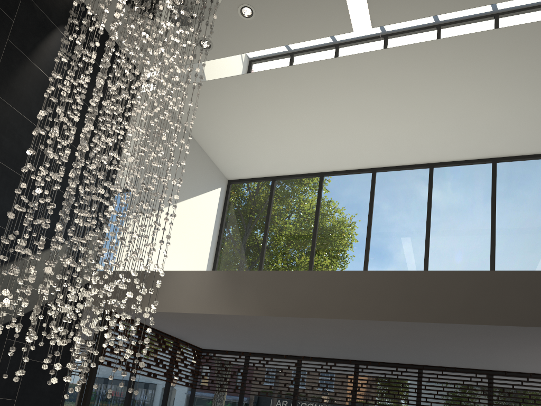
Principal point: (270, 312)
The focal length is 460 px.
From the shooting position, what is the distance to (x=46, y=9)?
4.59 meters

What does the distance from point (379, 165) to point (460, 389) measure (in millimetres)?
3657

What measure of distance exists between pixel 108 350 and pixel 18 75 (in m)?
3.02

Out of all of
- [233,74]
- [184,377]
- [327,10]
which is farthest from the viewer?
[184,377]

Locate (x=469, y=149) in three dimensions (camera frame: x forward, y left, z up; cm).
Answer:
(656, -287, 234)

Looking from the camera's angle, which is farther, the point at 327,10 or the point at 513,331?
the point at 327,10

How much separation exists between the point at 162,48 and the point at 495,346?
177 inches

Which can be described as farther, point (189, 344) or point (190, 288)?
point (189, 344)

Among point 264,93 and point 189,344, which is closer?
point 264,93

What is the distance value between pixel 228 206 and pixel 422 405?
469 centimetres

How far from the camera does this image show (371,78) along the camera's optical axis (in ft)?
18.1

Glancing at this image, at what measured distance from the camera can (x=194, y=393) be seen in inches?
289

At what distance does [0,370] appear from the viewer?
4.26m

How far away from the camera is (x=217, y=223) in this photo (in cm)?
801

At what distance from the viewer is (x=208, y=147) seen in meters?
7.39

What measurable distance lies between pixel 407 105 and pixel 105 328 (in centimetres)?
469

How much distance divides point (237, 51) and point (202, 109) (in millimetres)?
1273

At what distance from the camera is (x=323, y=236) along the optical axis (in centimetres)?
732

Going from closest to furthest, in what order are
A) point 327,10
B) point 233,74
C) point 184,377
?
point 327,10 → point 233,74 → point 184,377

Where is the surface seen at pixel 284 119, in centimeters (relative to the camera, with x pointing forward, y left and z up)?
(648, -20, 274)

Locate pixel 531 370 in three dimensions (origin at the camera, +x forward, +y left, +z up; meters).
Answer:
(5.54, -3.18, -0.71)

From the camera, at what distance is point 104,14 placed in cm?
432

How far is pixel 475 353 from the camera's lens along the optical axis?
5030 millimetres
